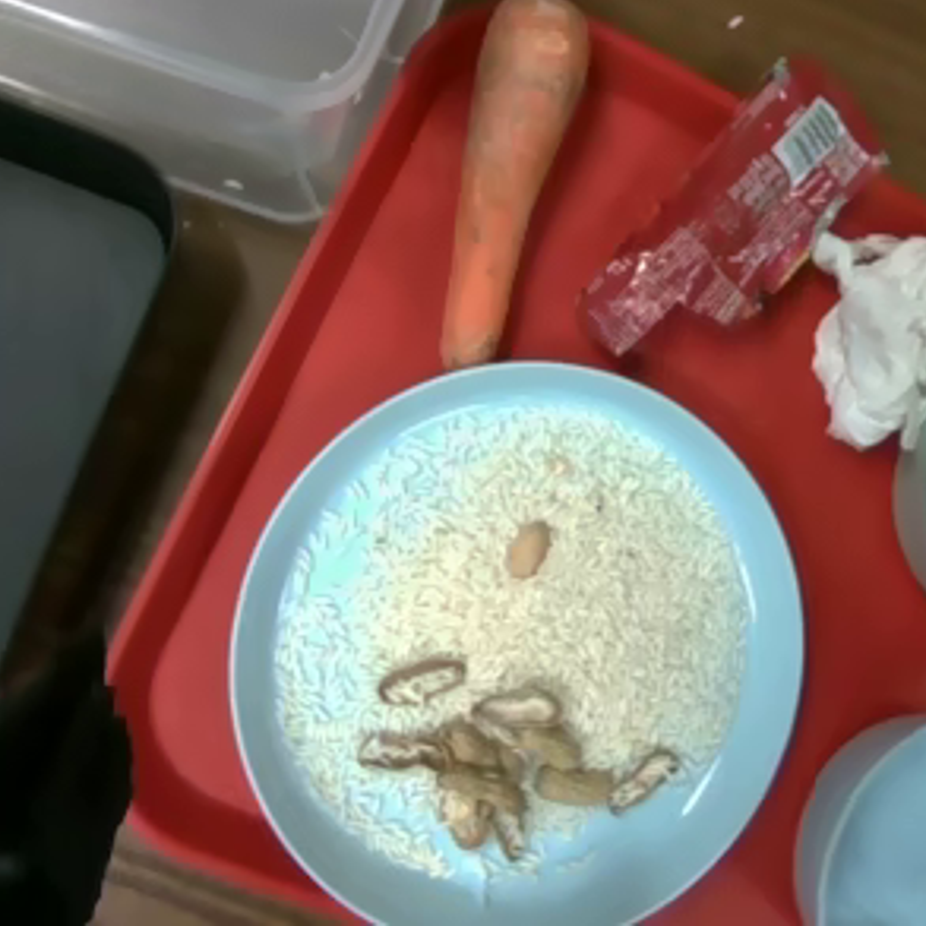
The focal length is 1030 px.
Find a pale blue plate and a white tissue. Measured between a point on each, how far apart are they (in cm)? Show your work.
Pale blue plate: at (636, 858), depth ≈ 33.8 cm
White tissue: at (918, 282), depth ≈ 36.6 cm
Difference across the image ≈ 21.7 cm
Depth difference = 36.6 − 33.8 = 2.8 cm
Straight-line distance = √(difference across the image² + depth difference²) = √(21.7² + 2.8²) = 21.9 cm
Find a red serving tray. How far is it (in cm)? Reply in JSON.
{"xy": [899, 662], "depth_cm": 38.1}
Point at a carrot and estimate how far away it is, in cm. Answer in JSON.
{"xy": [532, 55], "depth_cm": 33.1}
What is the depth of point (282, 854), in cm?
31.5
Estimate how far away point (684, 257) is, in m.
0.351
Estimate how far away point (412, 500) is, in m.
0.335
